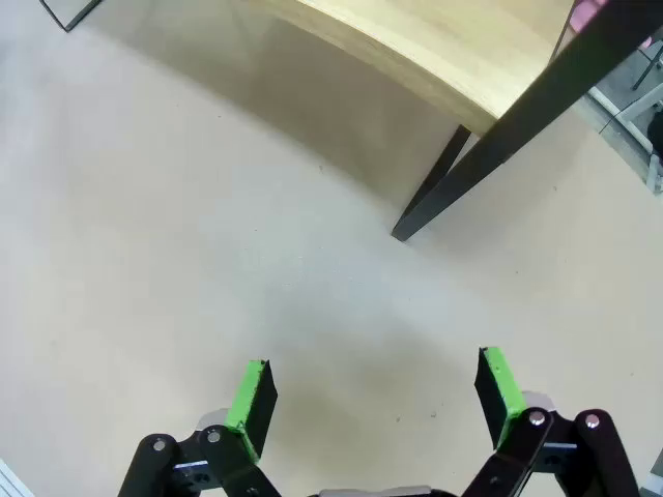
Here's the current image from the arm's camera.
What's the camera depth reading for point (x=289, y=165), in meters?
0.237
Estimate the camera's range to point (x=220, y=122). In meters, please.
0.241
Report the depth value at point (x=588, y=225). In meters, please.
0.236
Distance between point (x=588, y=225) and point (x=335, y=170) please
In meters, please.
0.195
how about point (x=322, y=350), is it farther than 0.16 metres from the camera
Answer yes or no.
Yes.
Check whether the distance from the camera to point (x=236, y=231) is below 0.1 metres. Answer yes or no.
No.
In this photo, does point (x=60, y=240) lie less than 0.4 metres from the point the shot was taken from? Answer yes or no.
Yes.
